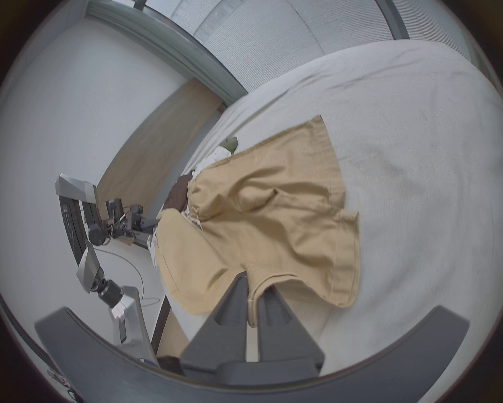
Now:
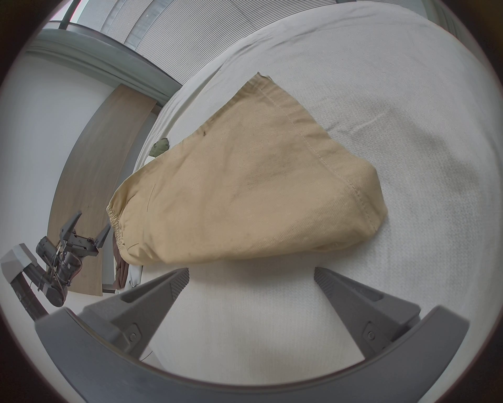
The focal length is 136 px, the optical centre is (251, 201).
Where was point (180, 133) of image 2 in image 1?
[248, 139]
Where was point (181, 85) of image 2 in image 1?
[246, 91]
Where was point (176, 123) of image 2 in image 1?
[245, 128]
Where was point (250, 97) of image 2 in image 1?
[306, 129]
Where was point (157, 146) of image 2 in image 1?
[229, 141]
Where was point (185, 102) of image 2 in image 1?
[254, 113]
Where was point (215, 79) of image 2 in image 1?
[282, 102]
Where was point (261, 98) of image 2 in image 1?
[312, 131]
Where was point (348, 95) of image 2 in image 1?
[360, 140]
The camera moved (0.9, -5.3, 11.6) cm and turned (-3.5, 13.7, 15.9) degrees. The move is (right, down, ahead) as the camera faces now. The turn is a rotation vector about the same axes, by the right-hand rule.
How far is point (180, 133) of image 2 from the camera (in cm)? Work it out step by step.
Match in image 1: (248, 139)
Lens distortion: too large to triangulate
Estimated depth ~ 32.1 cm
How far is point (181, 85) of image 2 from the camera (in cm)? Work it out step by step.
Match in image 1: (246, 91)
Lens distortion: too large to triangulate
Estimated depth ~ 82.5 cm
